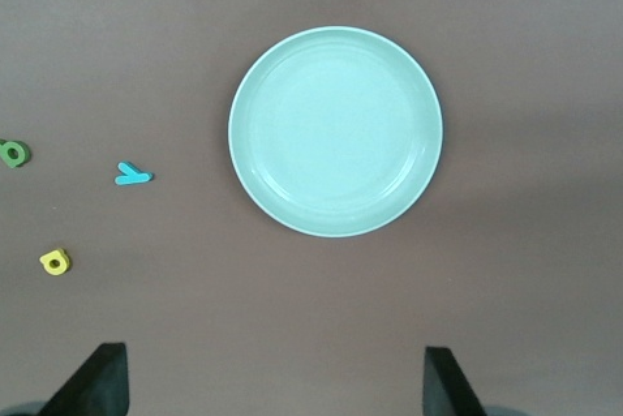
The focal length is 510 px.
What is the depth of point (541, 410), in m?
0.573
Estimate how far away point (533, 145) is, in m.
0.495
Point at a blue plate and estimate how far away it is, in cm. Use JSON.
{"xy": [338, 127], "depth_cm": 48.7}
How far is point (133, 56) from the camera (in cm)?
47.6
